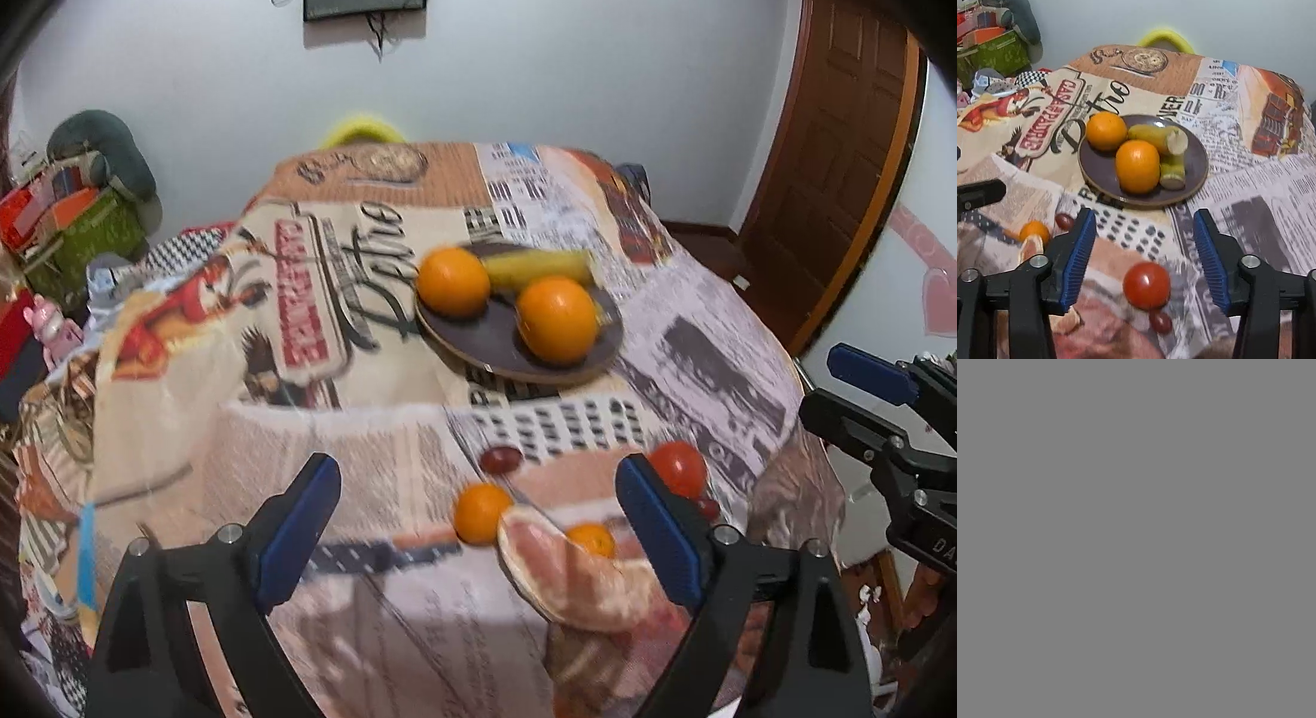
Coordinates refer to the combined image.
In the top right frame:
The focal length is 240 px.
The camera's distance to point x=1298, y=152 comes out to 386 millimeters.
The camera's distance to point x=1211, y=7 comes out to 1022 millimeters.
The camera's distance to the tomato at x=1147, y=285 comes out to 215 millimeters.
The camera's distance to point x=1163, y=289 comes out to 217 millimeters.
The camera's distance to point x=1162, y=10 comes out to 1116 millimeters.
